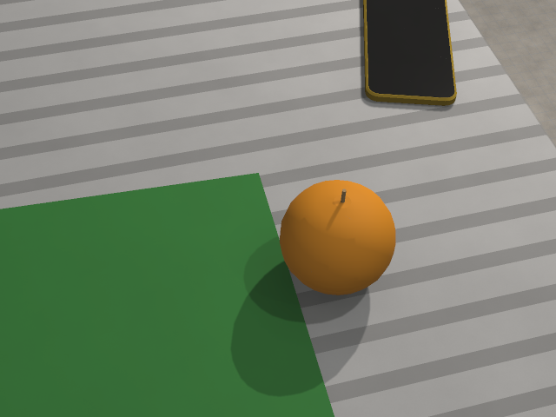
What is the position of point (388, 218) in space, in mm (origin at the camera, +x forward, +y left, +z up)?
(654, -70, -6)

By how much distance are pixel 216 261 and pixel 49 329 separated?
0.387 ft

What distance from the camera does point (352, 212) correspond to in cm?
64.0

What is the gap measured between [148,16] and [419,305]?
1.163 feet

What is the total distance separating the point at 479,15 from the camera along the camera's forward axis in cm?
193.2

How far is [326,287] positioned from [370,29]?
289 mm

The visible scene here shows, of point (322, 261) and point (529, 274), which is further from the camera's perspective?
point (529, 274)

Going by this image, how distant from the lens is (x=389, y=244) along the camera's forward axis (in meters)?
0.65

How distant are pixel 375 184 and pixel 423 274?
8.6 centimetres

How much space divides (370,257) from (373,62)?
24.0 cm

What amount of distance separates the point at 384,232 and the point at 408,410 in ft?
0.36

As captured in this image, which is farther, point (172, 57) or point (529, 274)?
point (172, 57)

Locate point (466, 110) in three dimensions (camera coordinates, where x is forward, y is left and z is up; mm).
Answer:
(809, -147, 76)

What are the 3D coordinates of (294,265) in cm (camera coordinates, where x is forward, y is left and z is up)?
(65.3, -1.1, -3.6)

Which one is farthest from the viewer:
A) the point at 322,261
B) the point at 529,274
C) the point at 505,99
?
the point at 505,99

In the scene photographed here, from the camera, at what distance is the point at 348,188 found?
655 millimetres

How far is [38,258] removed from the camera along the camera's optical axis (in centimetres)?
69.0

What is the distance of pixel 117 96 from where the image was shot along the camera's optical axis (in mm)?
801

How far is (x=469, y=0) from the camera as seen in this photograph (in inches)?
77.20

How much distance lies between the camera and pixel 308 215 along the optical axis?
0.64m

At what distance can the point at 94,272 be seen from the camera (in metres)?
0.69

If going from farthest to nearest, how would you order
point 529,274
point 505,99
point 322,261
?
point 505,99, point 529,274, point 322,261
